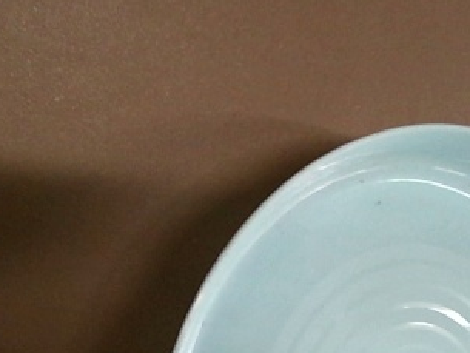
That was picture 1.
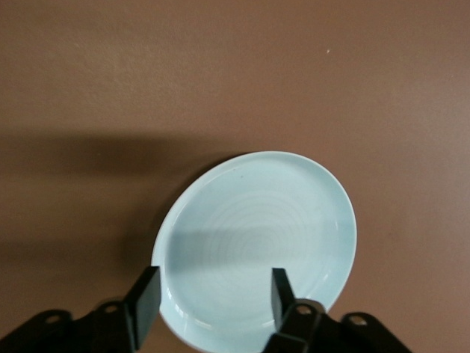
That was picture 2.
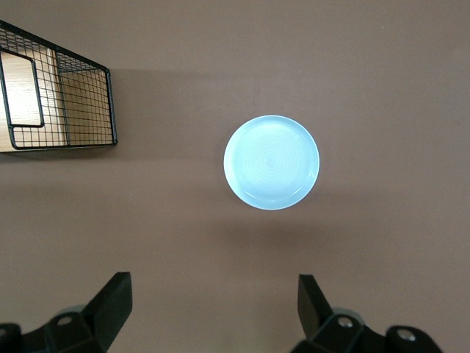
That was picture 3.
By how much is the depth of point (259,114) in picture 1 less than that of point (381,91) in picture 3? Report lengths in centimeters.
32.6 cm
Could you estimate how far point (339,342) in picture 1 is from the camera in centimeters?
18.4 cm
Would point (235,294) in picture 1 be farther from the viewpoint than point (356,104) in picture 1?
No
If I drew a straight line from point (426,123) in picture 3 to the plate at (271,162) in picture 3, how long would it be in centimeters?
29.6 cm
